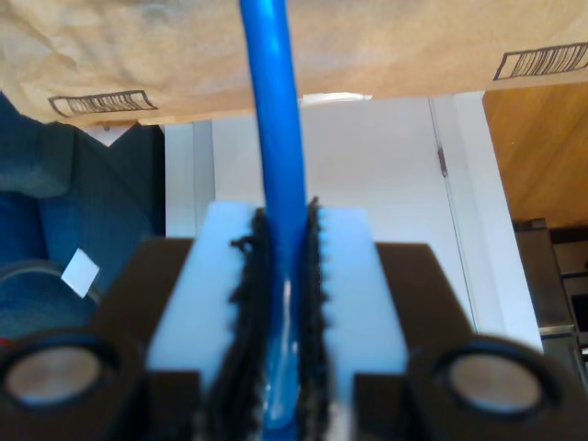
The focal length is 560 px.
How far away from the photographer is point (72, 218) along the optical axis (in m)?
1.153

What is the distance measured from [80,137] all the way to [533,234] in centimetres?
271.7

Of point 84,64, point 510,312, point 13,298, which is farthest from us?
point 510,312

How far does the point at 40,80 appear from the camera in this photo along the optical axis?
0.419 metres

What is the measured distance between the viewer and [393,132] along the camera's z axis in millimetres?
1785

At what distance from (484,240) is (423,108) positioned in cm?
49.1

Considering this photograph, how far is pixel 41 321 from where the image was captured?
1.111 meters

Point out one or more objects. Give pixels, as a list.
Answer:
- blue cord [276,166]

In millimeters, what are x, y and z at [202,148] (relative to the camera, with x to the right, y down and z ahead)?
(-303, -217, 1728)

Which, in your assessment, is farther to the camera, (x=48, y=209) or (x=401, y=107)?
(x=401, y=107)

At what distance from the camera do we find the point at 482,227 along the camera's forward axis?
5.381 ft

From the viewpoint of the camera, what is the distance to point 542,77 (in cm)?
46.6

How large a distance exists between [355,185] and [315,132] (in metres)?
0.224

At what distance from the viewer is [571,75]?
0.468m

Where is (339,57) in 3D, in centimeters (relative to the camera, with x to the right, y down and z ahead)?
(2.9, -12.0, 41.8)

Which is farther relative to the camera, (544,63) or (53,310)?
(53,310)

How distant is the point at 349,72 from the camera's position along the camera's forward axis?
0.432 meters

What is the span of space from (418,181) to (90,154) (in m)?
0.937
